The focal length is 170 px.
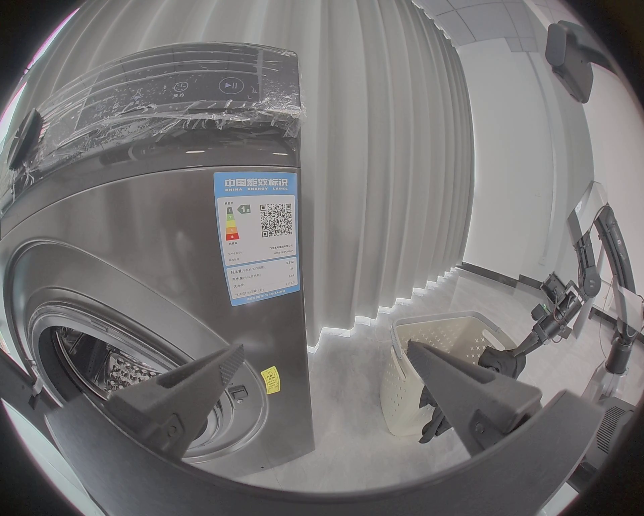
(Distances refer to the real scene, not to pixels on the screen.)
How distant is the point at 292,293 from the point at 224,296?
0.063 meters

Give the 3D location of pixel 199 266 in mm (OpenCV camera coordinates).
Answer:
(-95, 6, 119)

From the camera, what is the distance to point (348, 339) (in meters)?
0.876

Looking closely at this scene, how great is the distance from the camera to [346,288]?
2.778 feet

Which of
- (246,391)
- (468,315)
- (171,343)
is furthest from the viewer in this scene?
(468,315)

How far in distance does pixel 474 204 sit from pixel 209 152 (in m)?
2.409

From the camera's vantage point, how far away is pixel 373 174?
75.9cm

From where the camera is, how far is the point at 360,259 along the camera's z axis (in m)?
0.794

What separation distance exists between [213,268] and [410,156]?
1052mm

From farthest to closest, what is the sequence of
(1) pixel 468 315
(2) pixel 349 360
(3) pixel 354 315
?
(3) pixel 354 315
(2) pixel 349 360
(1) pixel 468 315

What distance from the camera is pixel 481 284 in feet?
4.612

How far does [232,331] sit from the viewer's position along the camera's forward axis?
0.483 feet

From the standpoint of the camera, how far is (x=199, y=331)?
0.134 meters

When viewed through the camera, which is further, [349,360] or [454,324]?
[349,360]

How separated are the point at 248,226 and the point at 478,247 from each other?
2418mm

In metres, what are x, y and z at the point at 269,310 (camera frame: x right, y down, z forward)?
(-0.050, 0.051, 0.159)

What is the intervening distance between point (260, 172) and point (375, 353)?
89.9 cm

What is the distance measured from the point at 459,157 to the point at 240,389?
197.2cm

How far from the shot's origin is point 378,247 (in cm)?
86.8

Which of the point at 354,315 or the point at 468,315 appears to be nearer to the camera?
the point at 468,315

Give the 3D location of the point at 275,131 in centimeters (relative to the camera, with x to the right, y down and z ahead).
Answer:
(-3.5, -9.7, 11.3)

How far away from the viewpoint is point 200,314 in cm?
12.9

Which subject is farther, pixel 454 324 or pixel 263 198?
pixel 454 324
